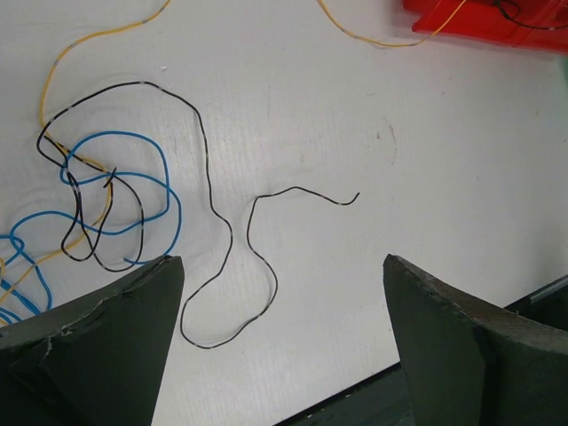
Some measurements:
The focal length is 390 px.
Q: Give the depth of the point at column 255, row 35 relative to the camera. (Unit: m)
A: Approx. 0.280 meters
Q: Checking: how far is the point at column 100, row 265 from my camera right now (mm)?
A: Approx. 258 millimeters
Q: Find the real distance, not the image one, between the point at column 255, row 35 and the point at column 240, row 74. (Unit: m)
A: Approx. 0.030 meters
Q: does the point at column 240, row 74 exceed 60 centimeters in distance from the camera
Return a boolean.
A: False
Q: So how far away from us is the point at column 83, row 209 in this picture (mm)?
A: Approx. 249 millimeters
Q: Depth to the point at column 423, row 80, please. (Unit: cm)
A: Approx. 35.5 centimeters
